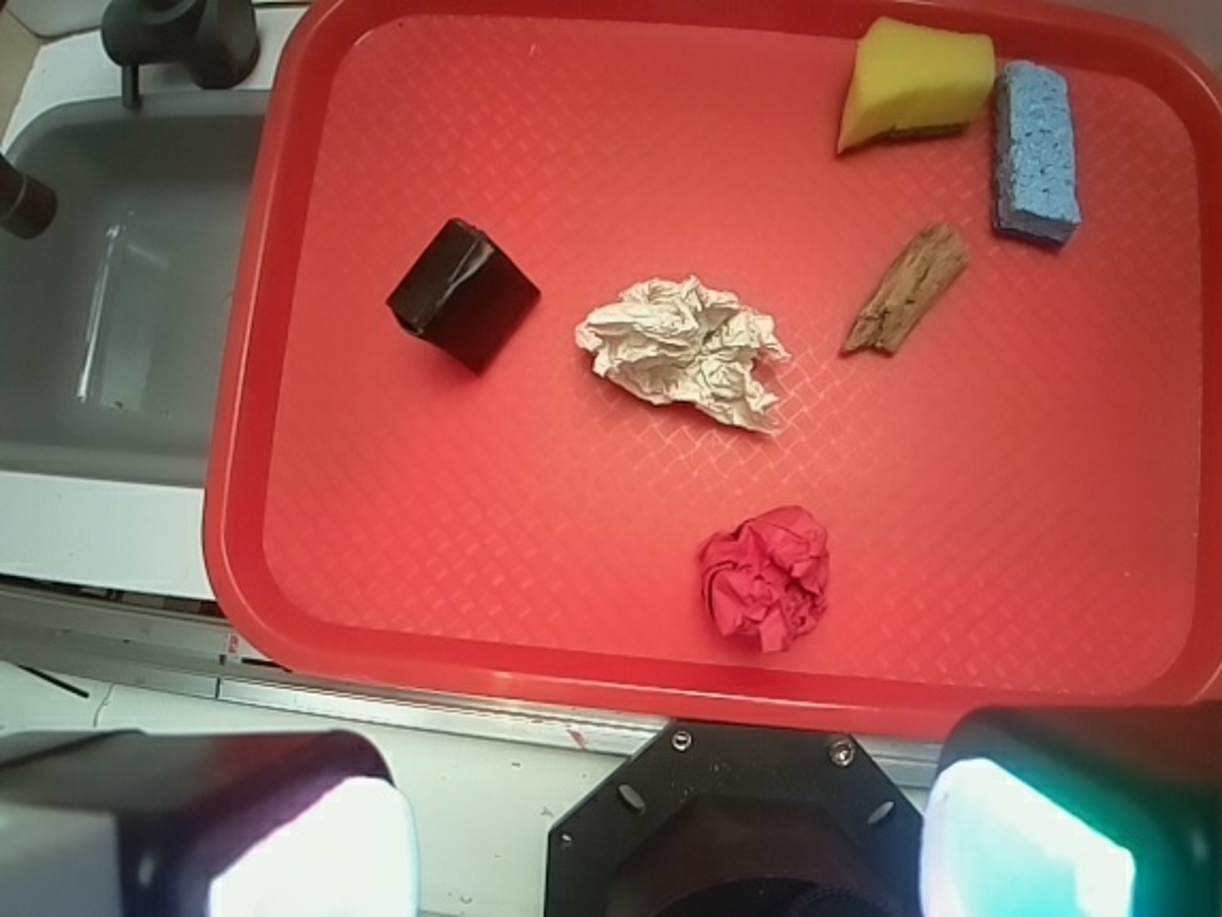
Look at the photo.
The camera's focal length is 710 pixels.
the brown wood-like chunk real-world length:
6.3 centimetres
grip width for the brown wood-like chunk:
2.2 centimetres
width across the blue sponge @ x=1035, y=154:
3.1 centimetres
farther object (the tray | the black box):
The tray
the red paper ball grasp width:
4.8 centimetres
